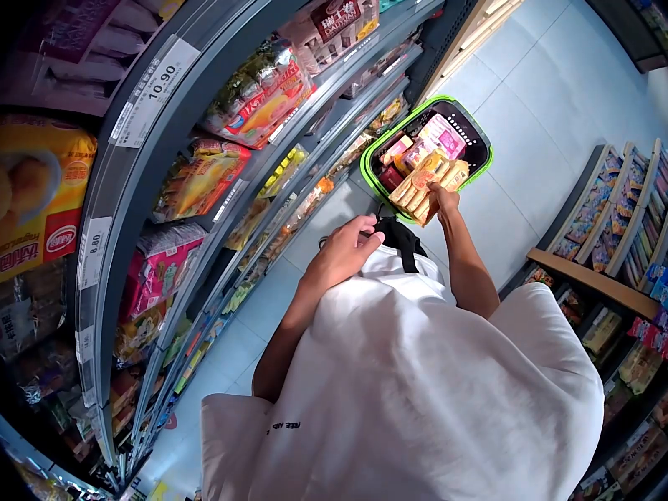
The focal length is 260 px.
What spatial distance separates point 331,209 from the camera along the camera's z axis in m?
1.451

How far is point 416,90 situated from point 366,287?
106.4 cm

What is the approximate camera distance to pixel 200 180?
36.4 centimetres

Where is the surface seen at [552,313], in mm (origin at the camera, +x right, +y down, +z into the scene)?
(244, 70, 203)

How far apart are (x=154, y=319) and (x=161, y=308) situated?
0.120ft

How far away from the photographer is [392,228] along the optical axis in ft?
2.032

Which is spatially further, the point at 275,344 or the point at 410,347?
the point at 275,344

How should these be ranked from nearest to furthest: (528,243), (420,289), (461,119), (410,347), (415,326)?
(410,347), (415,326), (420,289), (461,119), (528,243)

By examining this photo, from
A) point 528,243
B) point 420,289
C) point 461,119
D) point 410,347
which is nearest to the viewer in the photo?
point 410,347

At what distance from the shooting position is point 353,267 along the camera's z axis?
35.6cm

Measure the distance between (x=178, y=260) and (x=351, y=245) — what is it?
30.7 cm

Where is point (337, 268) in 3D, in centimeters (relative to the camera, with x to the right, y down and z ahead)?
(0.5, 2.4, 34.6)

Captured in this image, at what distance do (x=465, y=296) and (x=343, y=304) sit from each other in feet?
0.733

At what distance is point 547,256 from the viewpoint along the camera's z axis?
1185 mm

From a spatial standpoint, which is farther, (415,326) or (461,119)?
(461,119)

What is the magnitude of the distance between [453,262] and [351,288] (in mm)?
248

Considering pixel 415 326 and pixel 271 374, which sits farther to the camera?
pixel 271 374

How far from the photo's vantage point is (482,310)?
37.4 cm

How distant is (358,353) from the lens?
27.7cm

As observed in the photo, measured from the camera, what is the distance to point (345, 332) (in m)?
0.319

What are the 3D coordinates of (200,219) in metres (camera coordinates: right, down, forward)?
(-0.282, -0.065, 0.487)

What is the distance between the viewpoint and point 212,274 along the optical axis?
0.804 meters

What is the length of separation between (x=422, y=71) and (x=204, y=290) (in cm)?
116.9
